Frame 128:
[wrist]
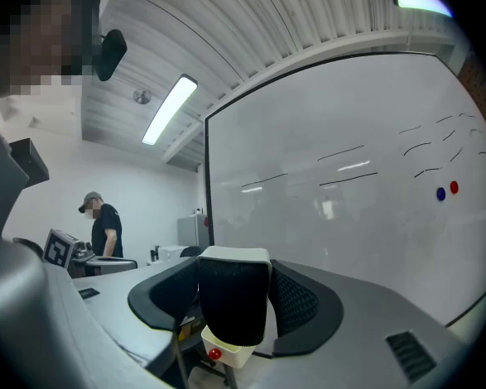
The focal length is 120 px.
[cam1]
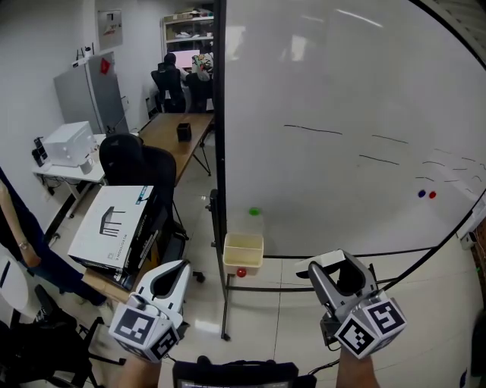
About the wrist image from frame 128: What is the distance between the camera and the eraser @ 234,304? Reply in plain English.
8.6 cm, roughly.

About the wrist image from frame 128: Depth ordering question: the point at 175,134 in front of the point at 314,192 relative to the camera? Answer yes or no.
no

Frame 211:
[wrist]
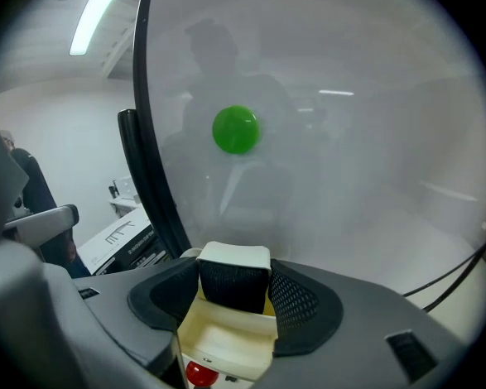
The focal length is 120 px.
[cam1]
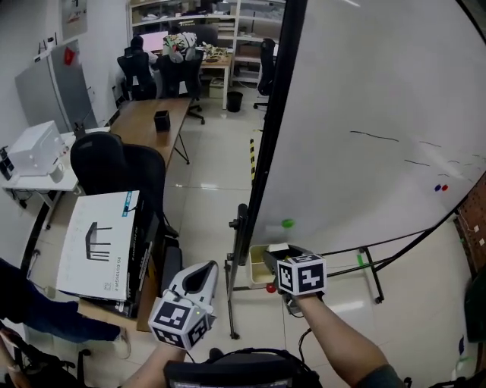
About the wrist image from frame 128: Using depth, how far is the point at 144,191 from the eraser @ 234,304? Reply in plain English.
Roughly 267.5 cm in a straight line.

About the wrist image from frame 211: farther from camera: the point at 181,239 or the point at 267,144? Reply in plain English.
the point at 181,239

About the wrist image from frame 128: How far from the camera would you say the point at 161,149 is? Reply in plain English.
The point at 161,149 sits about 229.7 cm away.

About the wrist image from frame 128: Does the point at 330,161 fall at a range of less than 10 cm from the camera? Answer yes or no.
no

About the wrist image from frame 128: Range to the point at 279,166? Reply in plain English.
Approximately 31.1 cm.

